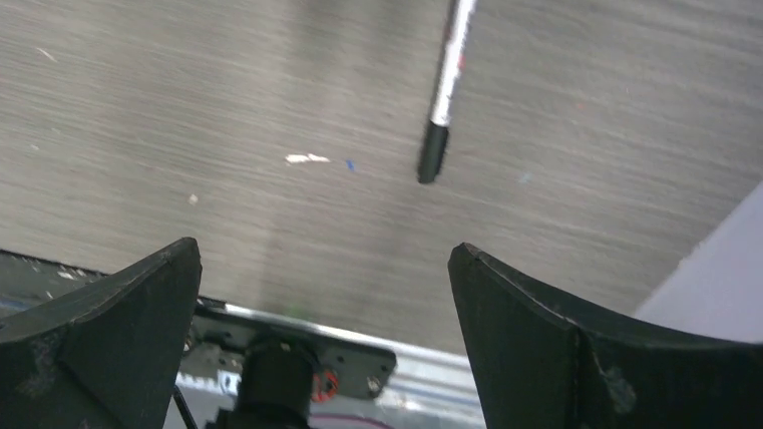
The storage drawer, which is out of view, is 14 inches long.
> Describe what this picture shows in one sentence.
Two dark gripper fingers are spread apart near a slim white pen with a black end, which lies on a grey wood-grain surface dotted with small specks.
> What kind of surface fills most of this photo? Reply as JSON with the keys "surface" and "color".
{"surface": "wood-grain tabletop", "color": "grey"}
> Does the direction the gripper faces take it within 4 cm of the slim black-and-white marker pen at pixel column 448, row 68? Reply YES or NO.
NO
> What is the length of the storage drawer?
14 inches
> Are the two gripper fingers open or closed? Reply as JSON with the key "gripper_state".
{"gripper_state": "open"}
